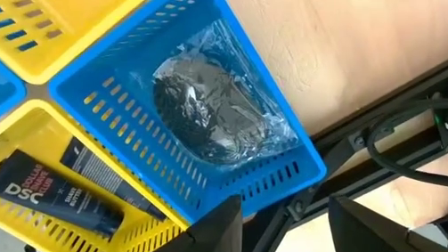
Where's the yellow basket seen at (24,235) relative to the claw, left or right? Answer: Left.
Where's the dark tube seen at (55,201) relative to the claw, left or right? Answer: Left.
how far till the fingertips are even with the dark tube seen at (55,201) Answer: About 114 millimetres.
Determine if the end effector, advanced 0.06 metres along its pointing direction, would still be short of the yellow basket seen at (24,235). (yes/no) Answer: Yes.
